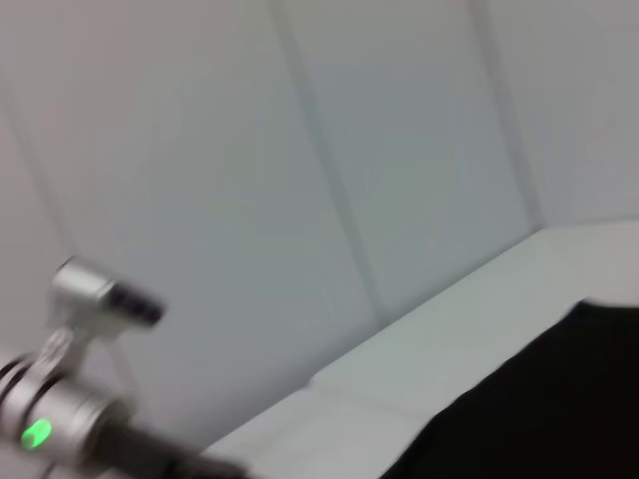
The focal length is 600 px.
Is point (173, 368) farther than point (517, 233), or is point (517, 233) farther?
point (517, 233)

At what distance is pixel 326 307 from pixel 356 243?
0.116 meters

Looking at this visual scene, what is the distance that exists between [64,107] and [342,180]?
416 millimetres

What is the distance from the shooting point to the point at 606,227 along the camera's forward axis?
1.045 metres

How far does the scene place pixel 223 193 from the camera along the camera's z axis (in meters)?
0.877

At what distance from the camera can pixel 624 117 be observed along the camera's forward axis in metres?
0.970

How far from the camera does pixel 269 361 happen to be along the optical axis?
0.916 m

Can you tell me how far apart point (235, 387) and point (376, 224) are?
0.346m

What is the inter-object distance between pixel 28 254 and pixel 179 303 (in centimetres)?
20.1

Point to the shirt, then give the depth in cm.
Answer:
[539, 409], 58.6 cm

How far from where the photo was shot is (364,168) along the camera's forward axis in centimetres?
98.9

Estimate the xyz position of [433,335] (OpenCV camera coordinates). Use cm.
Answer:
(15.7, 13.7, 87.8)

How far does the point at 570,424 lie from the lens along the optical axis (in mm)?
547

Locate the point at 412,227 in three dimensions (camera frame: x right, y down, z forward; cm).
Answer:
(15.0, -2.5, 103.9)

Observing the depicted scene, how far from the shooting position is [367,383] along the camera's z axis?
809 millimetres

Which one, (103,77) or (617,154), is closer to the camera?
(103,77)

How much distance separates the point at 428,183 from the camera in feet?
3.447

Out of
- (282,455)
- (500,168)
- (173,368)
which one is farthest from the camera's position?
(500,168)
